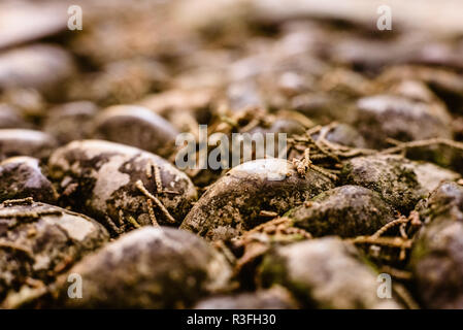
Who is nearer to the camera, the wet stone at pixel x=150, y=272 or the small twig at pixel x=155, y=200? Answer: The wet stone
size check: the wet stone at pixel x=150, y=272 or the small twig at pixel x=155, y=200, which wins? Answer: The wet stone
Let's figure out how wide the small twig at pixel x=155, y=200 is. Answer: 0.002 m
